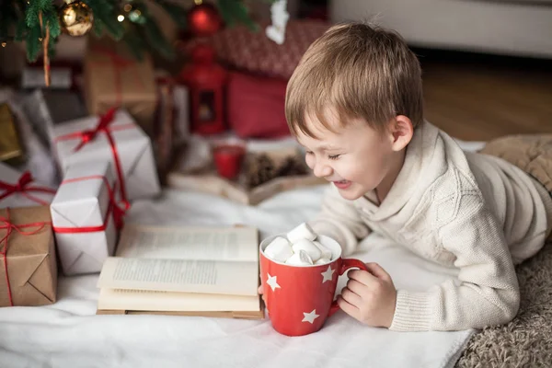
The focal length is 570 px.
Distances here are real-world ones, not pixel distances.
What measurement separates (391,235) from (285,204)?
348mm

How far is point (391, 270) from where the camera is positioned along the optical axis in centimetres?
103

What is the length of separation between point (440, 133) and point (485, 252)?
0.21 m

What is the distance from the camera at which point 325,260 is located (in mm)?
797

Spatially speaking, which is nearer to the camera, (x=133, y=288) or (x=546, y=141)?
(x=133, y=288)

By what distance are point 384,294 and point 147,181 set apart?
0.69m

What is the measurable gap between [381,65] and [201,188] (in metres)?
0.69

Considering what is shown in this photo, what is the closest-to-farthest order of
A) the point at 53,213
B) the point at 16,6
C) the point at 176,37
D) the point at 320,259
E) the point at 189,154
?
the point at 320,259 < the point at 53,213 < the point at 16,6 < the point at 189,154 < the point at 176,37

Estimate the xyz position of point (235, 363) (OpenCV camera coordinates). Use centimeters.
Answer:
(-6, 26, 83)

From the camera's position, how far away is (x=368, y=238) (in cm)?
112

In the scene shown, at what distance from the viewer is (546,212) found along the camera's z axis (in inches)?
40.8

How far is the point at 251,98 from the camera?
1.73 m

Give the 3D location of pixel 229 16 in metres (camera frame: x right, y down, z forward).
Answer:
(-0.12, -0.42, 1.44)

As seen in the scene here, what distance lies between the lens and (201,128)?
1790 mm

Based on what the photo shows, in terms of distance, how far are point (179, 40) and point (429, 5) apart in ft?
3.10

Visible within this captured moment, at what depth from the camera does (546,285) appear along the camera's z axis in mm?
993

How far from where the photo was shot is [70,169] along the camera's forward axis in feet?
3.70

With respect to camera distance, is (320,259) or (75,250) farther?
(75,250)

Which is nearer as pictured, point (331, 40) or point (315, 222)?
point (331, 40)

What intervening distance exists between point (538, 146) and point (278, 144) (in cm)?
77

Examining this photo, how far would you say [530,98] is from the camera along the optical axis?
215cm

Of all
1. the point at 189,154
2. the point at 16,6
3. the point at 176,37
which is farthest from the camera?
the point at 176,37

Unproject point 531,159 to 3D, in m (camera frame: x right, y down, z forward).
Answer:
(0.49, -0.05, 1.10)
